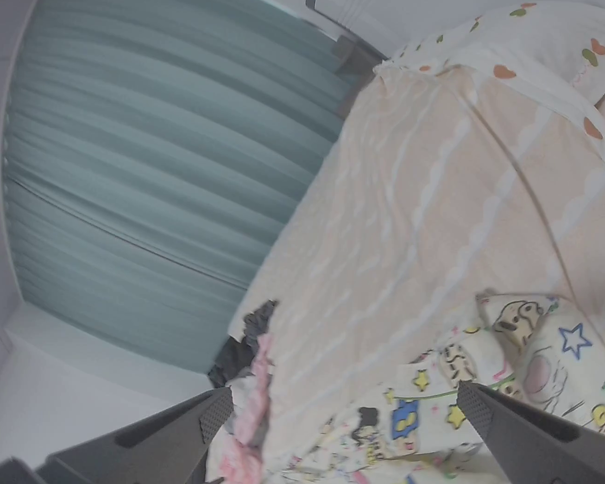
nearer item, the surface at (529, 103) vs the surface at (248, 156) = The surface at (529, 103)
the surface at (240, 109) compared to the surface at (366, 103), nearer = The surface at (366, 103)
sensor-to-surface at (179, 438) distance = 5.4 cm
